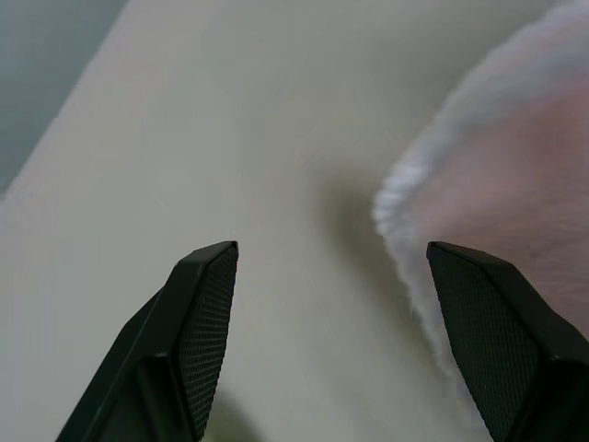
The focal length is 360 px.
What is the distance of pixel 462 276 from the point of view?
8.4 centimetres

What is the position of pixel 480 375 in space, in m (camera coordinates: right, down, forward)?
(0.039, 0.032, 0.075)

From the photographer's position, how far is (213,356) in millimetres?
77

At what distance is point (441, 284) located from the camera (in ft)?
0.321

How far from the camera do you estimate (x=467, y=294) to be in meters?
0.082

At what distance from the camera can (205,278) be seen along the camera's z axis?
0.243 feet

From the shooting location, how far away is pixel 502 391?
6.8 centimetres

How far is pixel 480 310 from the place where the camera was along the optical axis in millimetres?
76

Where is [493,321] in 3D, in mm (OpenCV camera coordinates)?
(39, 20, 71)

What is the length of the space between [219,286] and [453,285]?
5.7 centimetres

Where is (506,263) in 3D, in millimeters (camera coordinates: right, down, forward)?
(46, 9, 78)

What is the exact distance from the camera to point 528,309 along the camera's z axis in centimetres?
6.5

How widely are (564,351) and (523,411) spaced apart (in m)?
0.014

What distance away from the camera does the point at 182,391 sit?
0.062m
